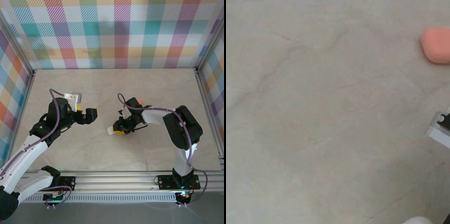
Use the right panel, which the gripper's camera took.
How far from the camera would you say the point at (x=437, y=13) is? 48.1 cm
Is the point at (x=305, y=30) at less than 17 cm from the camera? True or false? false
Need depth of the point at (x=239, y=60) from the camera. 37.3 cm
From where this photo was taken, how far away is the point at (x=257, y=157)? 33.4 cm
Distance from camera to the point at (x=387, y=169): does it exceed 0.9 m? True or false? false
